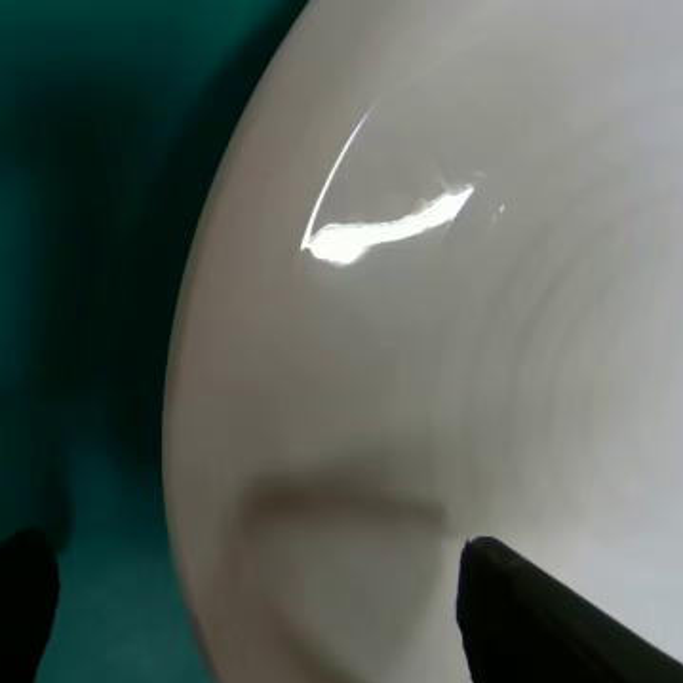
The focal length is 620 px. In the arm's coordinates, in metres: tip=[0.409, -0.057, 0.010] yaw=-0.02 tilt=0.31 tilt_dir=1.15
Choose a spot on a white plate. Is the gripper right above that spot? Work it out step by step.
White plate: pixel (522, 333)
Spot straight below the gripper: (254, 563)
Offset right in the image ≈ 0.043 m
Offset up in the image ≈ 0.035 m
Image right, in the arm's axes = (cos(yaw), sin(yaw)) = (cos(-0.02), sin(-0.02)) = (1.000, -0.020)
Image up, in the arm's axes = (-sin(yaw), cos(yaw)) = (0.020, 1.000)
Move = offset right × image right + offset up × image up = 0.043 × (1.000, -0.020) + 0.035 × (0.020, 1.000) = (0.044, 0.034) m
Target = tip + move = (0.409, -0.057) + (0.044, 0.034) = (0.453, -0.023) m
Distance to move = √(0.044² + 0.034²) = 0.056 m
Lined up (within 0.02 m)? 0.056 ≥ 0.02, so no
